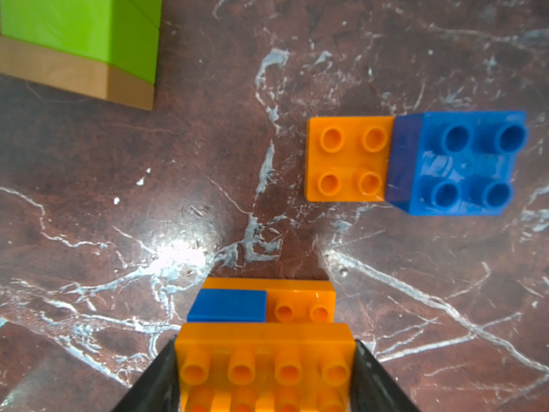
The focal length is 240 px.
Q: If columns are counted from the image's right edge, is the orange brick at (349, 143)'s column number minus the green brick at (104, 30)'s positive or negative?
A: negative
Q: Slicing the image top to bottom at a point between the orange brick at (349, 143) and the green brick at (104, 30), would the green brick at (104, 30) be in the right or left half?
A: left
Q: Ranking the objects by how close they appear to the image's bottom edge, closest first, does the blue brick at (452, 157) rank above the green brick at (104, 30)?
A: yes
